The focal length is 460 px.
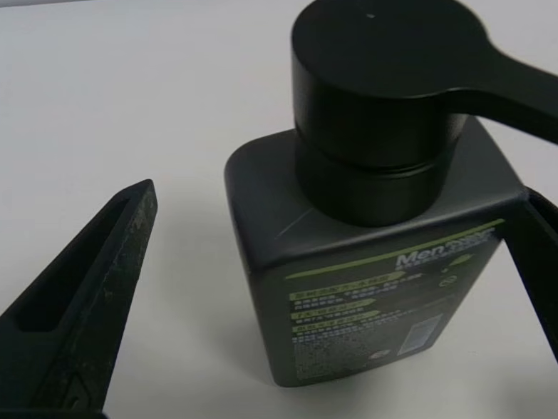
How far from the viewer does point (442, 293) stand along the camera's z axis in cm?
12.8

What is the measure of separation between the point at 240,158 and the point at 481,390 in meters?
0.133

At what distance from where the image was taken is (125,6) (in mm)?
341

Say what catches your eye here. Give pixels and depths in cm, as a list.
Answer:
- black bottle [371, 230]: 9.4 cm

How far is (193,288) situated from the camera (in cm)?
20.4

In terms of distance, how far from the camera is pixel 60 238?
0.732 ft

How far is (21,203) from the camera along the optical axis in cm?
23.8

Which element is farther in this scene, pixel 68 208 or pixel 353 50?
pixel 68 208

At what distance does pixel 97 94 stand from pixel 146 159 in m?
0.069

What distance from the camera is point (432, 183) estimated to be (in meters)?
0.088

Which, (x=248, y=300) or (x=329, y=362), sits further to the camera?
(x=248, y=300)

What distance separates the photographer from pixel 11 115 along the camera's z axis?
277 mm

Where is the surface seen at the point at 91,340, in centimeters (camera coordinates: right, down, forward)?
(-3.3, 2.3, 8.0)

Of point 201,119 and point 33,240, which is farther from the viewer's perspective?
point 201,119

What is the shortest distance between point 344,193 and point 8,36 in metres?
0.339

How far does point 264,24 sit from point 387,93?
274 millimetres

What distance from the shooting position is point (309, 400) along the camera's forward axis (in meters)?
0.174

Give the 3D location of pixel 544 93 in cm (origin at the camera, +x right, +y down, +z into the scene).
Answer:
(3.9, -1.7, 6.6)
